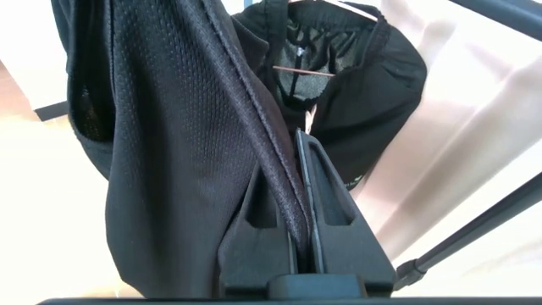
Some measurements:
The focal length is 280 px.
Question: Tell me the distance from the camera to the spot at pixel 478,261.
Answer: 66.1cm.

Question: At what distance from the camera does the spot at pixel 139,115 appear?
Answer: 11.7cm.

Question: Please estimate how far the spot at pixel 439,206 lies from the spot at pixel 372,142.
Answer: 28.5cm.

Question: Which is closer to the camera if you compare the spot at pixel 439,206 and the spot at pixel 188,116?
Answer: The spot at pixel 188,116.

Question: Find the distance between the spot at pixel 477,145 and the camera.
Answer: 52.9cm.

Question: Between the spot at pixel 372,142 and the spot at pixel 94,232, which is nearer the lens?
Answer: The spot at pixel 372,142.

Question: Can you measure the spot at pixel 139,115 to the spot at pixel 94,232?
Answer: 129.1cm.

